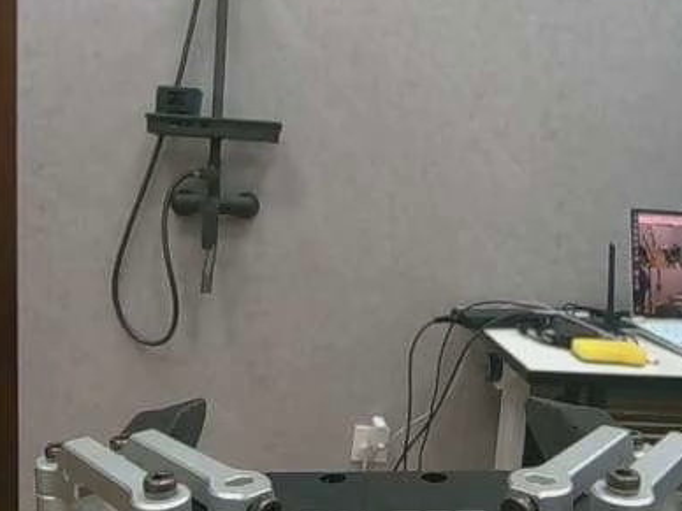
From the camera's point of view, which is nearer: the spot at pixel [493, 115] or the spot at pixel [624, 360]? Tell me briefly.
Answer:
Going with the spot at pixel [624, 360].
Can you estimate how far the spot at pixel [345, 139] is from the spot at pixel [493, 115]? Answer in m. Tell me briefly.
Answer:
Close to 0.34 m.
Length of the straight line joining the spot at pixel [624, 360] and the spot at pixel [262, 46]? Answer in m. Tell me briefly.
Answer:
approx 0.97 m
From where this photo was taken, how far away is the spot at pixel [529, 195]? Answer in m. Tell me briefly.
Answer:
Somewhere near 1.60 m.
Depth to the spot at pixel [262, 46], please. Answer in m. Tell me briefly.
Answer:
The camera is 1.51 m from the spot at pixel [262, 46].
